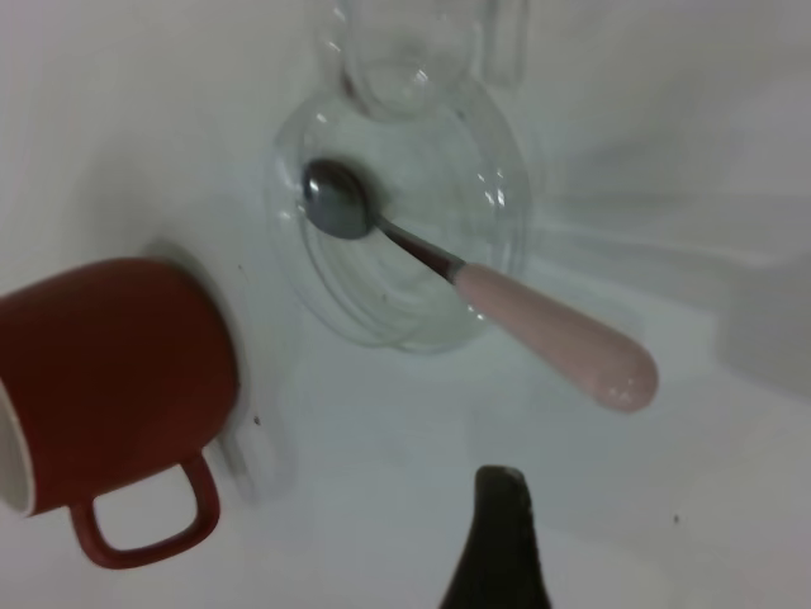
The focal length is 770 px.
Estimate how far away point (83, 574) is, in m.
0.55
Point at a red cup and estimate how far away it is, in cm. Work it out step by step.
Pixel: (119, 381)
Edge pixels: (119, 259), (119, 567)
Span in pixels = 567 − 259 = 308 px
True span ≈ 12.2 cm
Depth = focal length × true span ÷ span in pixels = 770 × 12.2 ÷ 308 = 30.5 cm
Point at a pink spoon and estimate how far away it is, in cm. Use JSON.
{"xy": [596, 355], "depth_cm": 14.6}
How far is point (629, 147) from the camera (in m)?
0.18
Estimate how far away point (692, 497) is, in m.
0.20
